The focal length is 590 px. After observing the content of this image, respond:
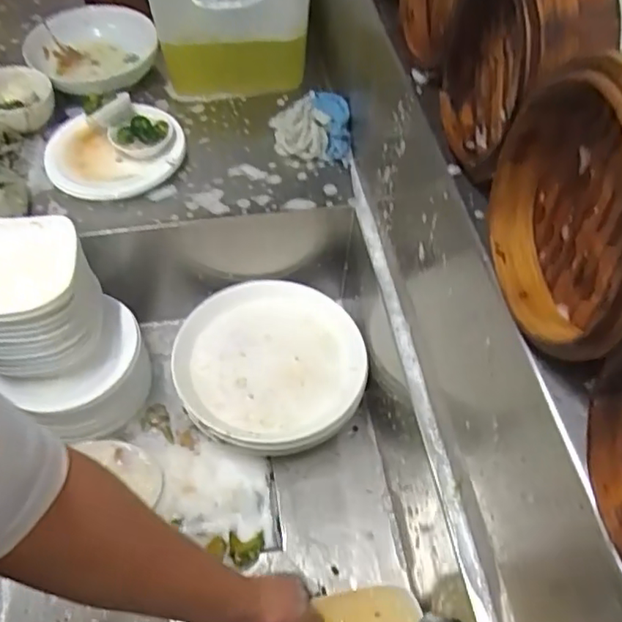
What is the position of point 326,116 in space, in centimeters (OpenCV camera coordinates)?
(1.9, -27.0, 86.4)

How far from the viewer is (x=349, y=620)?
64.7 cm

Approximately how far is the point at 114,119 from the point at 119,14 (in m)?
0.32

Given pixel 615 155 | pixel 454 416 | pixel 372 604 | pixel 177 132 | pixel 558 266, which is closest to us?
pixel 615 155

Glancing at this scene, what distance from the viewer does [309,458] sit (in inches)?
31.41

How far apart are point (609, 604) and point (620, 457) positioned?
42.1cm

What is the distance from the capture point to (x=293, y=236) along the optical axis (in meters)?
0.84

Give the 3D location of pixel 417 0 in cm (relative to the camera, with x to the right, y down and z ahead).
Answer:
(10.1, -29.9, 61.5)

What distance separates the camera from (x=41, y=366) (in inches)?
27.21

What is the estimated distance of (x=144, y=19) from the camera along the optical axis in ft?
3.25

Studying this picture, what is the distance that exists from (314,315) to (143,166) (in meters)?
0.32

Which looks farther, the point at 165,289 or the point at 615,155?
the point at 165,289

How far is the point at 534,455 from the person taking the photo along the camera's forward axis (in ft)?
2.43

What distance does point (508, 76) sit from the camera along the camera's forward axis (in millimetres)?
475

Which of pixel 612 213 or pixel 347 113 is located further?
pixel 347 113

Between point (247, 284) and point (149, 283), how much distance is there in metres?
0.14

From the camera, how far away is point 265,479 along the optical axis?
776 millimetres

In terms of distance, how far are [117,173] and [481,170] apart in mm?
552

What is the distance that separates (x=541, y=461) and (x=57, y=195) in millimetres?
727

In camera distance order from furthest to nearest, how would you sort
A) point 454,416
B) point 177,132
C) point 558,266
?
point 177,132, point 454,416, point 558,266

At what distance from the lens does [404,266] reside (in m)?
0.75

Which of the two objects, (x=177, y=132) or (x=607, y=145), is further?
(x=177, y=132)

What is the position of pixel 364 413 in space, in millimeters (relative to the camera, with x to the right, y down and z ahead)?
(75, 148, 843)
